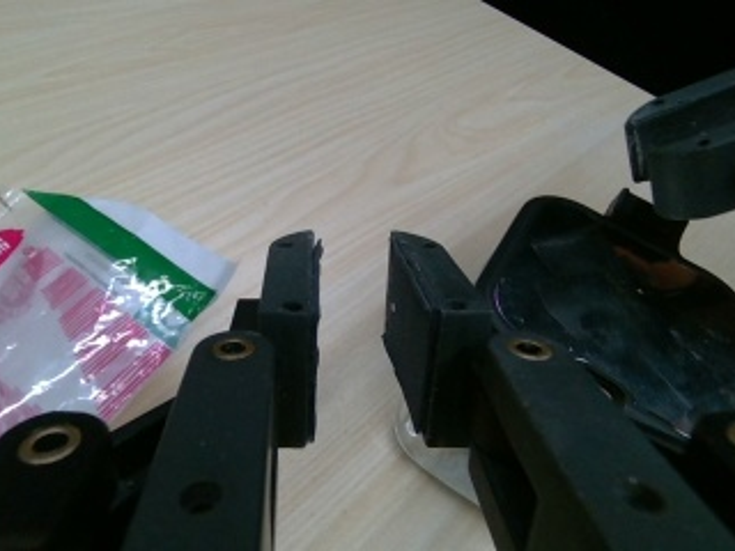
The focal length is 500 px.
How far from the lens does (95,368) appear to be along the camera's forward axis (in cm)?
13.3

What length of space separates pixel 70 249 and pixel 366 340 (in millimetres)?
125

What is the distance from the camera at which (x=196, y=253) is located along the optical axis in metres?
0.160

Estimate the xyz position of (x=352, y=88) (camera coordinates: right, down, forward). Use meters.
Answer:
(-0.012, -0.133, 0.355)

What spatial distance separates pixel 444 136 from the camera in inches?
13.48

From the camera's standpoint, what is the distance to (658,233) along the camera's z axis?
0.170 meters

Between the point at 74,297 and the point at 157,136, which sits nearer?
the point at 74,297

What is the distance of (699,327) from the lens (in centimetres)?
15.0

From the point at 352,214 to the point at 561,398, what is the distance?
21.5 cm

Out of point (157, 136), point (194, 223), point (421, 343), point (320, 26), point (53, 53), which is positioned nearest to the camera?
point (421, 343)

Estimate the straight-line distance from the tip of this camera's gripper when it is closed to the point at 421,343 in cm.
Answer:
2.9

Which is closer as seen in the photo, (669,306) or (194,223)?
(669,306)

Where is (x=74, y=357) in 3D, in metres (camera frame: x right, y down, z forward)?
(-0.083, 0.023, 0.133)

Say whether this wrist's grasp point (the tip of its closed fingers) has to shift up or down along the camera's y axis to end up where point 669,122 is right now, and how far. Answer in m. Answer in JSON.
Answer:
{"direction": "up", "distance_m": 0.053}

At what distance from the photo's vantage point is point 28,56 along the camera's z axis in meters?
0.293

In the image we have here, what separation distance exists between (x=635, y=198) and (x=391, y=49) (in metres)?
0.291

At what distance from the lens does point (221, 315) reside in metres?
0.213

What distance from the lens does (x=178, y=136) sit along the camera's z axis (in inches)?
10.97

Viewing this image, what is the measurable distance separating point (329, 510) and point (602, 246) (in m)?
0.127

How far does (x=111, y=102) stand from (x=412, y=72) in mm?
221

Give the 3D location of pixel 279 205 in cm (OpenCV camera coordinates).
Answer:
(-4.8, -3.7, 26.4)

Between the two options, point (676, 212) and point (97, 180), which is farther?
point (97, 180)

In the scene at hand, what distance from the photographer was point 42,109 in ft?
0.874

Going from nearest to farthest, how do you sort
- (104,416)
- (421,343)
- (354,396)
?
(421,343)
(104,416)
(354,396)

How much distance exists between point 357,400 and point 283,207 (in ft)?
0.370

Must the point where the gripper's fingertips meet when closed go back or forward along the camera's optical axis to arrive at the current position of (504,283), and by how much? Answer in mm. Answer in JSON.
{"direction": "forward", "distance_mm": 29}

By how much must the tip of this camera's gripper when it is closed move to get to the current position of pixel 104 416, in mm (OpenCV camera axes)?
(-70, 31, 16)
